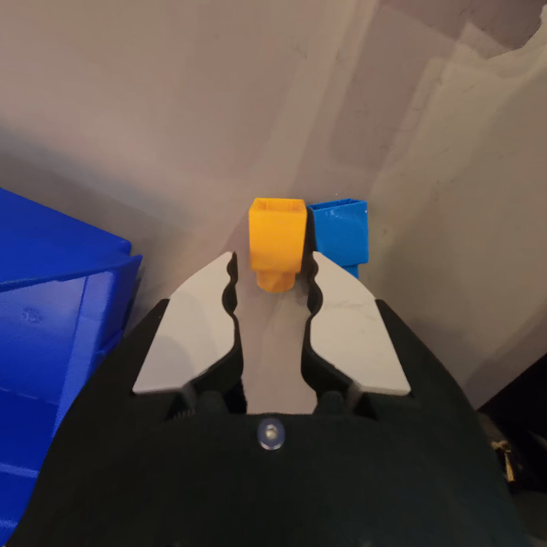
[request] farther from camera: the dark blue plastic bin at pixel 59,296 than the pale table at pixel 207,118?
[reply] yes
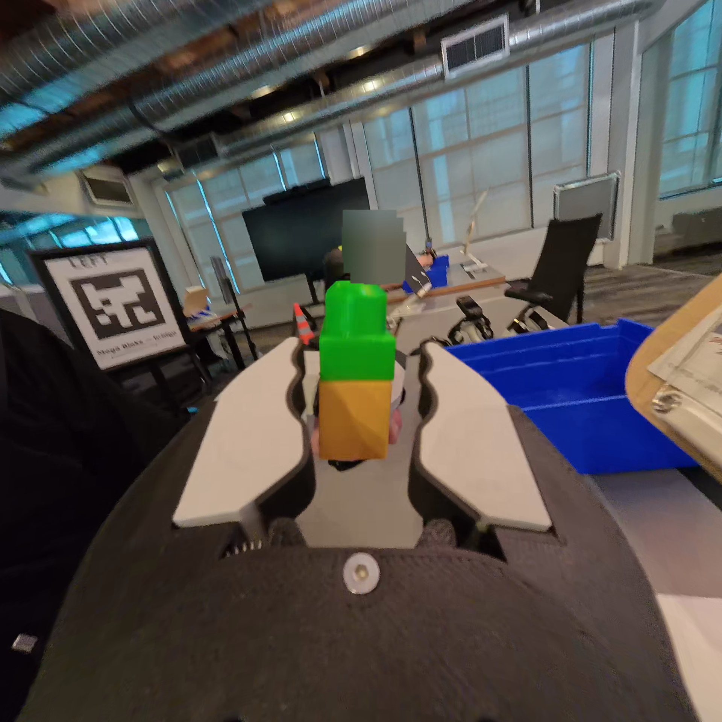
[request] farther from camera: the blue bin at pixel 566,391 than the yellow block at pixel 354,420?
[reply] yes
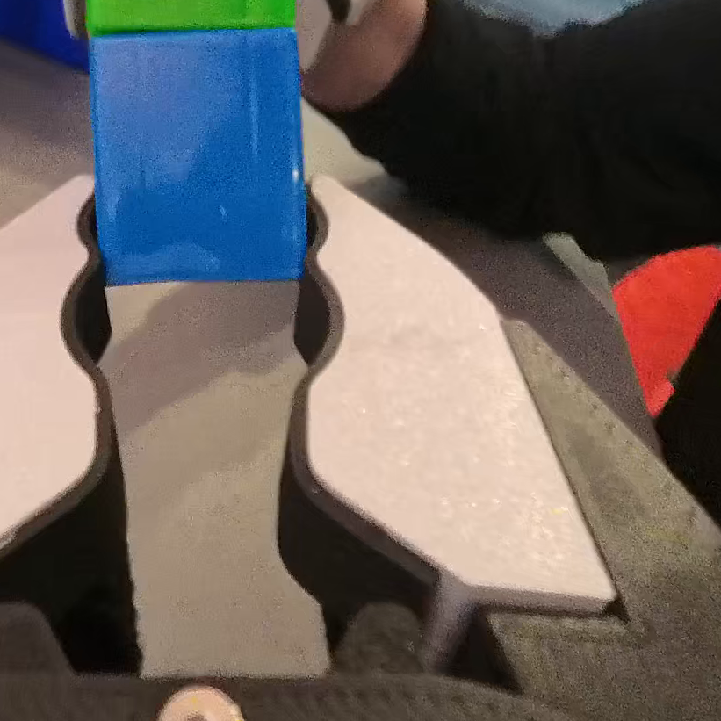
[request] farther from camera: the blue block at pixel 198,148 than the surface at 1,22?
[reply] no
